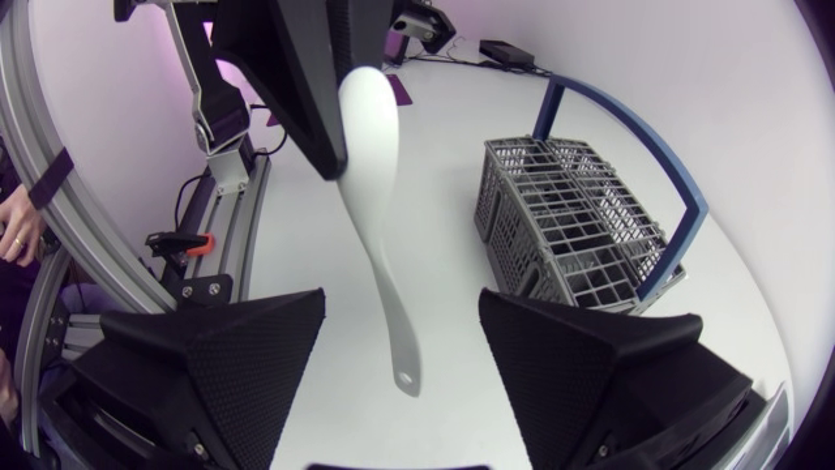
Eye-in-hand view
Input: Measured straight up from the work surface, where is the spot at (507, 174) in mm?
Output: The spot at (507, 174) is 117 mm above the work surface.
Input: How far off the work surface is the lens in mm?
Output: The camera is 287 mm above the work surface.
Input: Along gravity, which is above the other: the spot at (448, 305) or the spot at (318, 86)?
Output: Of the spot at (448, 305) and the spot at (318, 86), the spot at (318, 86) is higher.
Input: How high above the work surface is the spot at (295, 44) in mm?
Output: Measured up from the work surface, the spot at (295, 44) is at 274 mm.
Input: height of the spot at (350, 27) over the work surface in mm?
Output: Relative to the work surface, the height of the spot at (350, 27) is 274 mm.
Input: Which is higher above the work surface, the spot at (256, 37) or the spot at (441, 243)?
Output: The one that's higher is the spot at (256, 37).
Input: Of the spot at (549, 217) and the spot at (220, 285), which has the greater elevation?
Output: Of the spot at (549, 217) and the spot at (220, 285), the spot at (549, 217) is higher.
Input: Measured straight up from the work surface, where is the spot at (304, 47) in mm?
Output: Measured up from the work surface, the spot at (304, 47) is at 272 mm.
